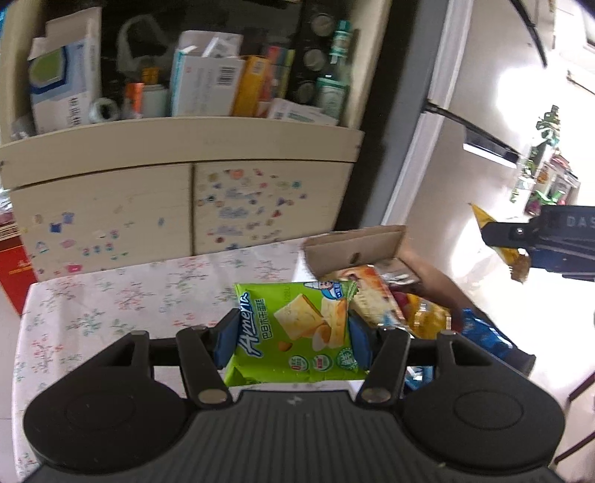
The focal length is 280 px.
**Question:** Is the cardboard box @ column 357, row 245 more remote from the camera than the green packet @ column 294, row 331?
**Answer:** yep

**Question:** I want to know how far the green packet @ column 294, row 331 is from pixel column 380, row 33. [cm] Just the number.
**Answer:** 45.0

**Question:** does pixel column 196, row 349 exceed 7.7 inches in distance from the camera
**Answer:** nope

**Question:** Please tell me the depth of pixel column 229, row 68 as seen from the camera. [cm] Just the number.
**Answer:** 26.5

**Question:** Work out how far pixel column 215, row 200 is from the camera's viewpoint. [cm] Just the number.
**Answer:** 36.8

